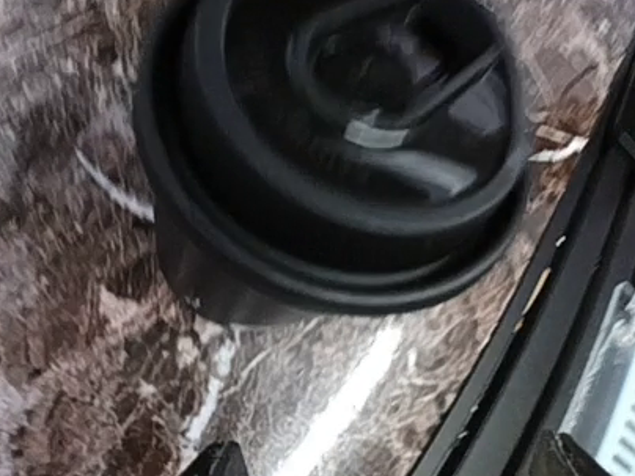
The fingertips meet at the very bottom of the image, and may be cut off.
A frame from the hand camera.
wrist-cam end effector alignment to the cup near <337, 132>: 9 millimetres to the left; 58 millimetres up.
the cup near <337, 132> approach-axis distance ahead of gripper: 23 millimetres.
